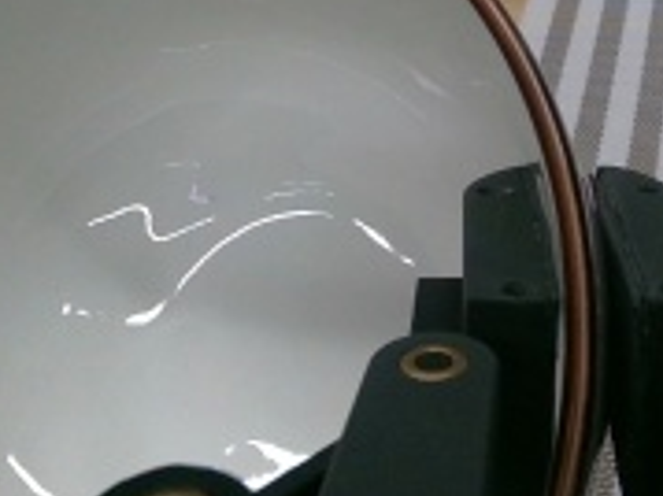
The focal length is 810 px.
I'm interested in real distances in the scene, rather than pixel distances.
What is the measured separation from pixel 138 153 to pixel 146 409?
0.05 m

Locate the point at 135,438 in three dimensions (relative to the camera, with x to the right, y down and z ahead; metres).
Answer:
(-0.039, 0.039, 0.183)

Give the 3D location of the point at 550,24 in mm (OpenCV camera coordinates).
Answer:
(100, -103, 355)

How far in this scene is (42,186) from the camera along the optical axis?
188mm

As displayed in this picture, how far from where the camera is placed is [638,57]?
1.055 feet

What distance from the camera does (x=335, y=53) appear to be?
15.7 cm

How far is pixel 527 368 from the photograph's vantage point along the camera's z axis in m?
0.08

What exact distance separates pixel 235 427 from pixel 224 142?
0.196 ft

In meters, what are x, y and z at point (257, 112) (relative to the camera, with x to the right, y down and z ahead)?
(-0.015, -0.028, 0.173)

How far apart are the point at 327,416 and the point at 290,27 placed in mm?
79

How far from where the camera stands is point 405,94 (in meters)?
0.15

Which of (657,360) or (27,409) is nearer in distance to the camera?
(657,360)

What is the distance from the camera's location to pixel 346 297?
170mm

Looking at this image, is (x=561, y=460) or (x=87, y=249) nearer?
(x=561, y=460)

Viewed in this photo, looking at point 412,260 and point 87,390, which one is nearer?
point 412,260

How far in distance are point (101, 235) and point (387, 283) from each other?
0.212ft

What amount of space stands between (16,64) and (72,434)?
77 millimetres

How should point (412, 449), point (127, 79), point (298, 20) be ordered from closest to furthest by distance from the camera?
point (412, 449) → point (298, 20) → point (127, 79)

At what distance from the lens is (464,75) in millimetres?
127

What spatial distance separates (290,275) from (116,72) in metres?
0.06

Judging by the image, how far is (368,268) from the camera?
0.550 feet

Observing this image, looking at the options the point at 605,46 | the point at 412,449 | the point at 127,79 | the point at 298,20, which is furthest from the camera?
the point at 605,46

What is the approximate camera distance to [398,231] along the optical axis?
163mm
